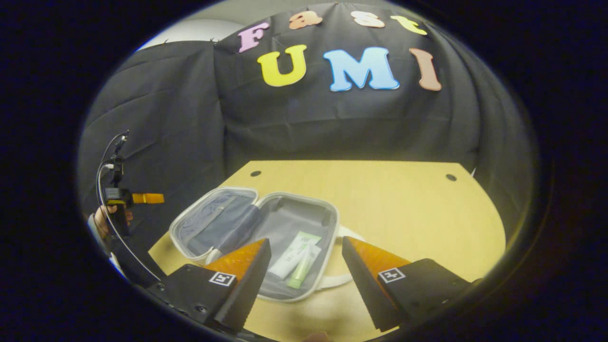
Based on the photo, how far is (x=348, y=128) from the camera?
72.8 centimetres

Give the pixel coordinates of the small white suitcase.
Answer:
[333, 223]

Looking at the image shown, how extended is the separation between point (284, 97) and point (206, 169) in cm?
73.6

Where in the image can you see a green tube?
(304, 268)

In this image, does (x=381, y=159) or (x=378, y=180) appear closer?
(x=378, y=180)

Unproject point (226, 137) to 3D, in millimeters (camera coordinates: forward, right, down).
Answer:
(991, -583, -315)

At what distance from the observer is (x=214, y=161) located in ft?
2.961

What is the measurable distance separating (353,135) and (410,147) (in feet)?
1.040

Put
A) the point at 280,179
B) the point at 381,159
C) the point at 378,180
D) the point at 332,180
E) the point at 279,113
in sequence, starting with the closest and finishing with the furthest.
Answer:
1. the point at 378,180
2. the point at 332,180
3. the point at 280,179
4. the point at 381,159
5. the point at 279,113

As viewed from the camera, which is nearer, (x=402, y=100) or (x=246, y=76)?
(x=402, y=100)

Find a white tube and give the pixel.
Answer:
(292, 254)

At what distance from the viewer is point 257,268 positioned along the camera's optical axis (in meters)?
0.096

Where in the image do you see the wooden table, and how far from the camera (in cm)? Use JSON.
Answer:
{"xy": [408, 213], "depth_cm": 34.3}

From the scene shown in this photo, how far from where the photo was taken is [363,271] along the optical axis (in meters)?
0.081

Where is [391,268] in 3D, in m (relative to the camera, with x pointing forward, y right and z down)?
(0.075, 0.062, 0.075)

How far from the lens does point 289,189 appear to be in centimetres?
56.9

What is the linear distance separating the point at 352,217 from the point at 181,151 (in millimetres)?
1106

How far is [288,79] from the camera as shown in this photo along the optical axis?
69.7cm

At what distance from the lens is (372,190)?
1.588 feet

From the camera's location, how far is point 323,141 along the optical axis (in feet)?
2.665

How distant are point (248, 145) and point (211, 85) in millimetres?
609
